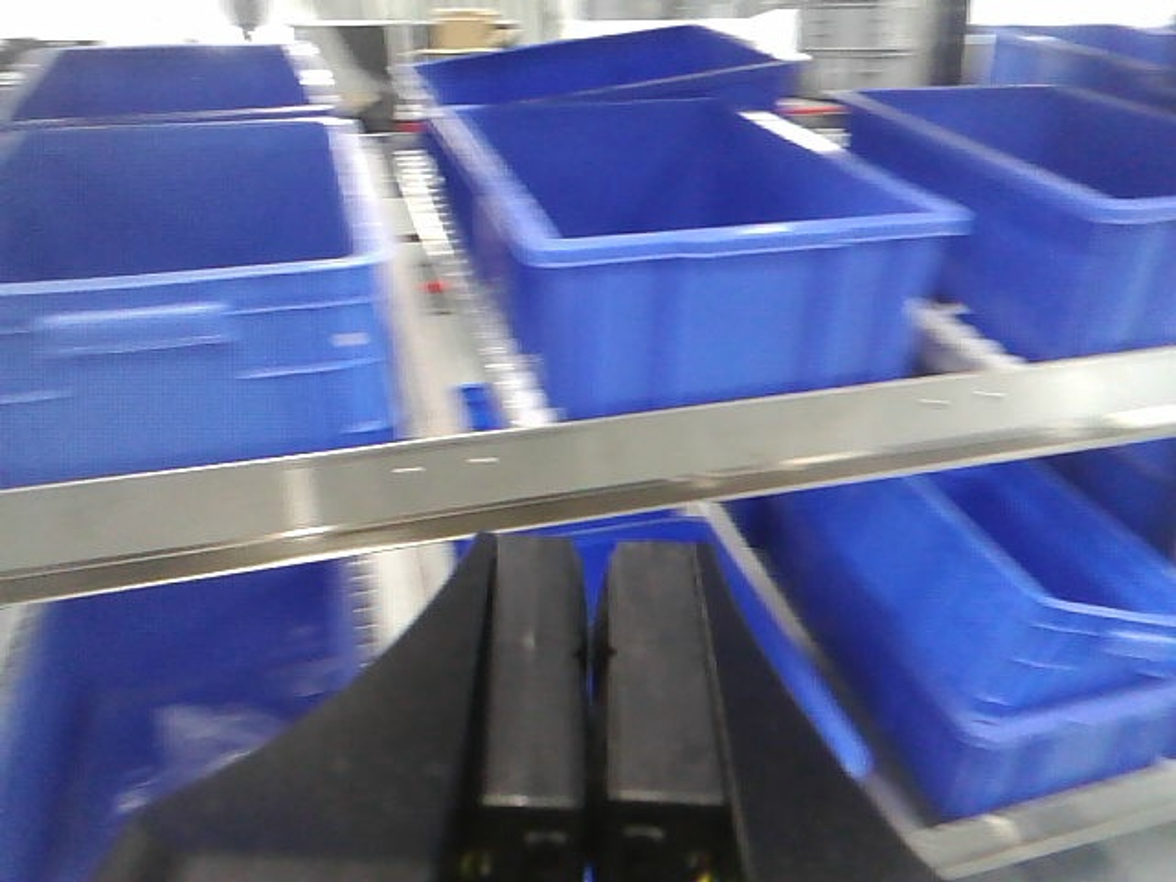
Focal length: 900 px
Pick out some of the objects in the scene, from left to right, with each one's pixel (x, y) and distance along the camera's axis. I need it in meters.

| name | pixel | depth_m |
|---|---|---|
| blue plastic bin | [120, 701] | 1.120 |
| blue plastic bin | [192, 293] | 0.611 |
| blue plastic bin | [647, 256] | 0.676 |
| blue plastic bin | [906, 598] | 1.039 |
| blue plastic bin | [1017, 592] | 0.910 |
| blue plastic bin | [1070, 250] | 0.804 |

